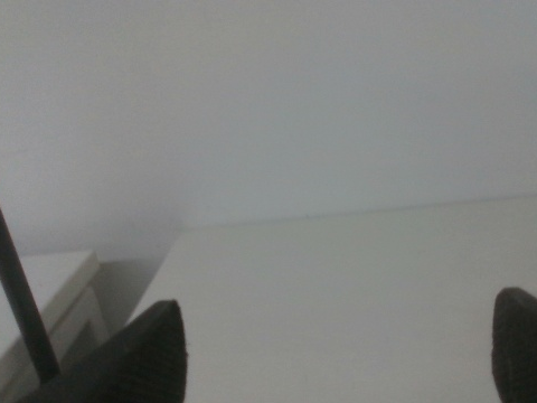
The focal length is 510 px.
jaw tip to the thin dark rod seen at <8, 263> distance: 17 inches
